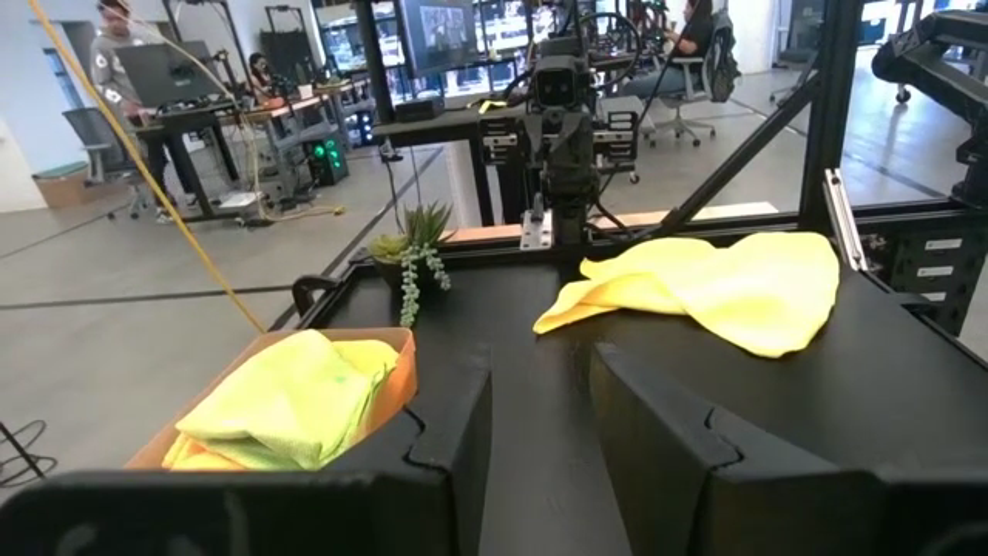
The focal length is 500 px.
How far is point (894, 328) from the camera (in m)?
0.518
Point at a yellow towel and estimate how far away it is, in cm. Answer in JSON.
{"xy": [757, 288], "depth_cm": 57.9}
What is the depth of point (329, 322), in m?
0.703
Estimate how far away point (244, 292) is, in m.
2.929
